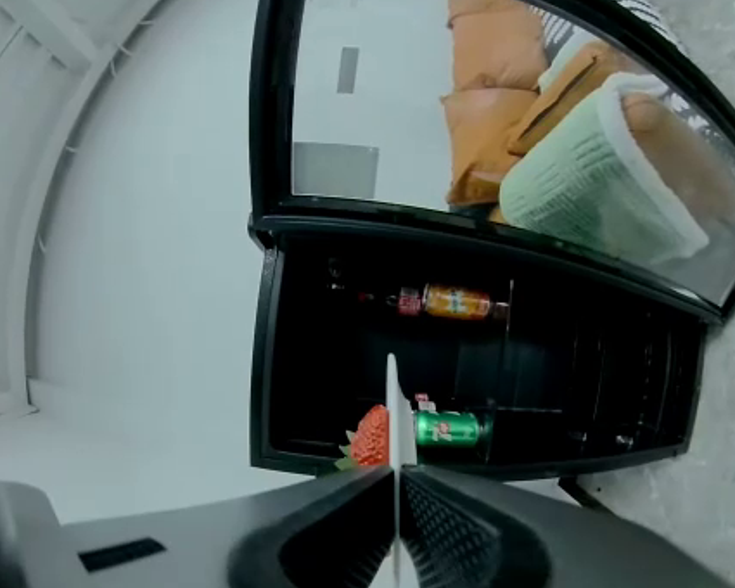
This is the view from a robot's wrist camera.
What's the depth to the spot at [402, 298] (inches)? Just the number.
=> 19.2
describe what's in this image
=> A wrist camera view of a gripper with a strawberry at its tip, in front of an open black fridge-like cabinet holding a few drink cans, with orange-brown cushions and a pale green basket seen through or reflected in its glass door.
How far into the scene is the strawberry seen at [369, 436], counting from the camera (inches)? Just the number.
=> 5.6
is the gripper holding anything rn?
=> Yes, it looks to be gripping a thin white blade-like piece, with a red strawberry right beside it.
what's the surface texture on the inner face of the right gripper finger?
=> It has a fine grid of small raised bumps.
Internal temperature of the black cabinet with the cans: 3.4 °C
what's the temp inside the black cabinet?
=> The black cabinet's internal temperature is 3.4 °C.
